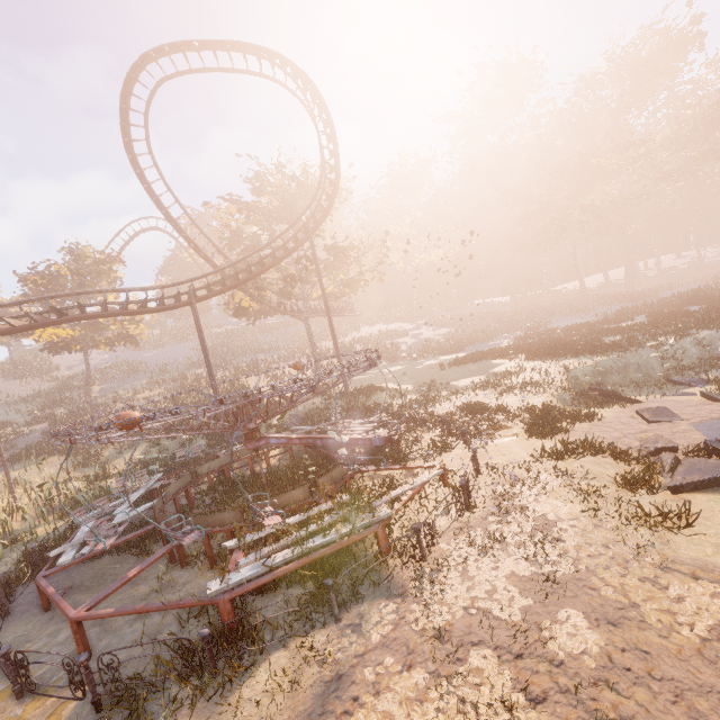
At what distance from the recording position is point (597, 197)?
202ft

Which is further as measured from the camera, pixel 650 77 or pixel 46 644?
pixel 650 77

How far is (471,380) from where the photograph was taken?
74.2 ft

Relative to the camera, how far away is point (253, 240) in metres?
33.6

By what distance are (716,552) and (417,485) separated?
5.41 metres

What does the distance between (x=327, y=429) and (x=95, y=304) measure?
13864 mm

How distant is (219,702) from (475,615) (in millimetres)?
3924

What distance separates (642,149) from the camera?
64250mm

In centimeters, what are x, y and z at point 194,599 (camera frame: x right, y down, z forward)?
(-300, 432, 651)

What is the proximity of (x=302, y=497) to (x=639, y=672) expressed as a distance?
7.13 metres

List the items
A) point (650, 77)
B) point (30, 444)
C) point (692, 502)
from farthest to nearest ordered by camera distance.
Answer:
point (650, 77) → point (30, 444) → point (692, 502)

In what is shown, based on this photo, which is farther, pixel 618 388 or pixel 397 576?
pixel 618 388

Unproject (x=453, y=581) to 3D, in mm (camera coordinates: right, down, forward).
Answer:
(1660, 3907, 6363)

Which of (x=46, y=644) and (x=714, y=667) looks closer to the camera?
(x=714, y=667)

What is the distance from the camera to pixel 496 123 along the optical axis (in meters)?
59.2

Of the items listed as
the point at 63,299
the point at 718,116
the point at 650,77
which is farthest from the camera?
the point at 650,77

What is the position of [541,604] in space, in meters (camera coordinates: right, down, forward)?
(2.78, 3.74, 5.50)

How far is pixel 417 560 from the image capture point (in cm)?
697

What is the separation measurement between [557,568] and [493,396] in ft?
41.6

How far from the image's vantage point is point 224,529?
9055 mm

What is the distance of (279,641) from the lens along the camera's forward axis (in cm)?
583

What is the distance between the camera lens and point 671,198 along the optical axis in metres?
67.9

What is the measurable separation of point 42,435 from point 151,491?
23955 mm
